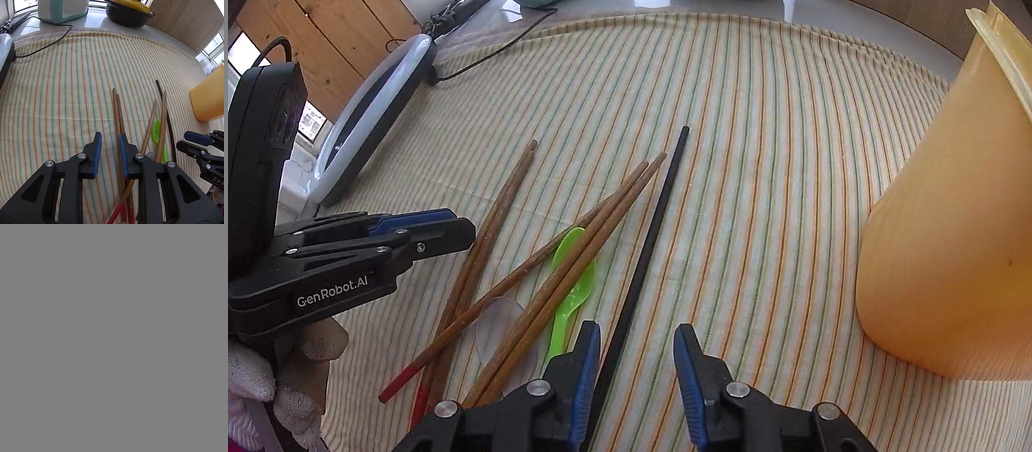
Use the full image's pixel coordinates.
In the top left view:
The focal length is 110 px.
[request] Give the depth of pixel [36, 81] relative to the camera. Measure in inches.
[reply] Around 5 in
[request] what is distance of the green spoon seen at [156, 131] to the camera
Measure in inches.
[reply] Around 6 in
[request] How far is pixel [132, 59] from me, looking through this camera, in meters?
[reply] Around 0.20 m
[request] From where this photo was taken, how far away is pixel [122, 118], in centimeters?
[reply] Around 15 cm
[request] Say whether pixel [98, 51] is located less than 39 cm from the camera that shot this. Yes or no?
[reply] Yes
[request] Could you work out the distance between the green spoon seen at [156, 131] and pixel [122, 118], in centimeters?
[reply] Around 6 cm
